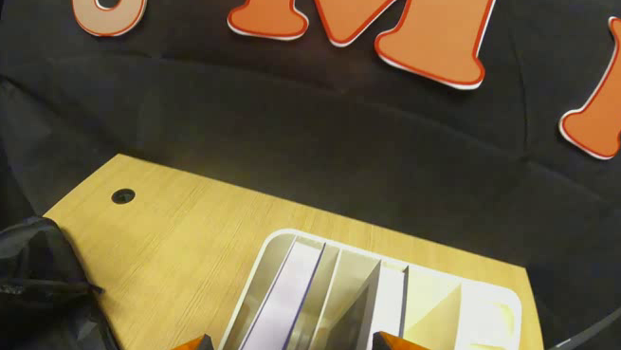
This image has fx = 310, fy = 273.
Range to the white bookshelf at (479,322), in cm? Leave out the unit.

29.0

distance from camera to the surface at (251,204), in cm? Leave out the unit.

65.1

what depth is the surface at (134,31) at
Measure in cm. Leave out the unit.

44.0

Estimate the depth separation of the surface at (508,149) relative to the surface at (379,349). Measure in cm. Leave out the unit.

28.8

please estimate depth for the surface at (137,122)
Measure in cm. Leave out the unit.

61.1

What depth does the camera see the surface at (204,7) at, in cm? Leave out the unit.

39.3

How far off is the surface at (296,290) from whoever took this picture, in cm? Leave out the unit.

22.9

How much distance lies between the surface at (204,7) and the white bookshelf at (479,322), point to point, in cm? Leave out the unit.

63.3

